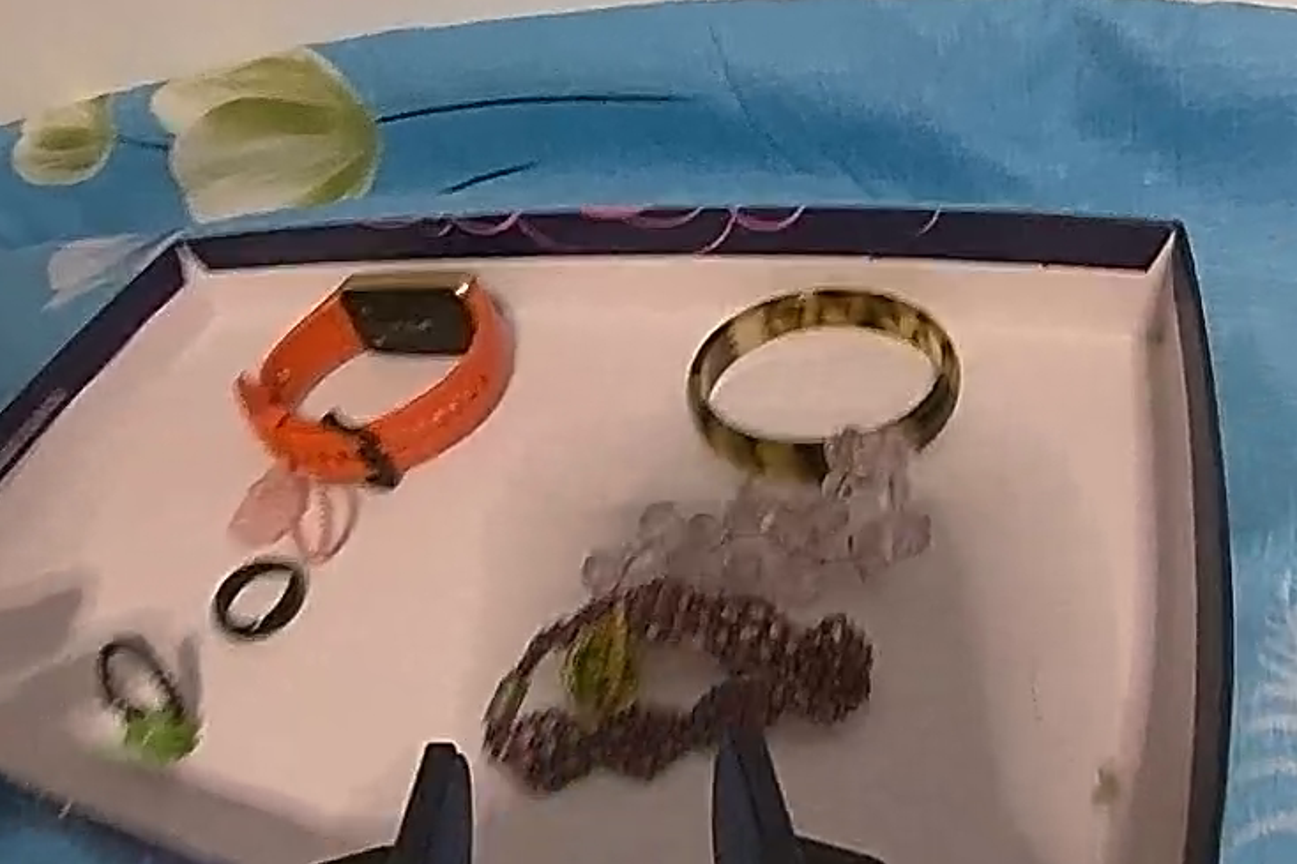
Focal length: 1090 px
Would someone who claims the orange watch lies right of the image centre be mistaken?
yes
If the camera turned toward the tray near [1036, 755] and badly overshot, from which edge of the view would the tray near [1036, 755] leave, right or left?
left
